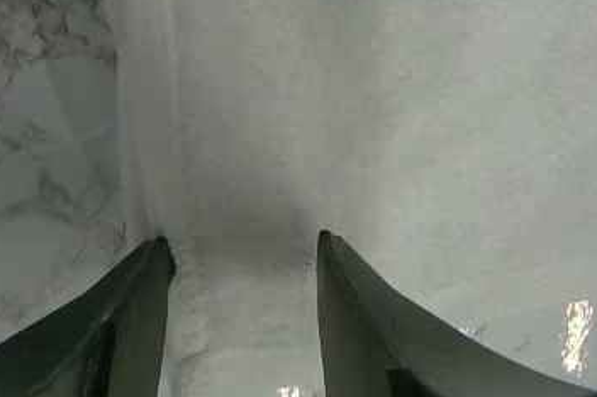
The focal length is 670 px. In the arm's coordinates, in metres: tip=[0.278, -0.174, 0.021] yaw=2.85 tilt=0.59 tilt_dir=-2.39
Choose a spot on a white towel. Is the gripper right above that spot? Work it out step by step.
White towel: pixel (445, 14)
Going straight down, the gripper lands at: (226, 236)
Error right in the image ≈ 0.050 m
Error up in the image ≈ 0.050 m
Image right, in the arm's axes = (cos(yaw), sin(yaw)) = (cos(2.85), sin(2.85)) = (-0.958, 0.287)
Image up, in the arm's axes = (-sin(yaw), cos(yaw)) = (-0.287, -0.958)
Move = error right × image right + error up × image up = 0.050 × (-0.958, 0.287) + 0.050 × (-0.287, -0.958) = (-0.062, -0.034) m
New position = tip + move = (0.278, -0.174) + (-0.062, -0.034) = (0.216, -0.208) m
Length of the move = √((-0.062)² + (-0.034)²) = 0.071 m
Lined up (within 0.02 m)? 0.071 ≥ 0.02, so no
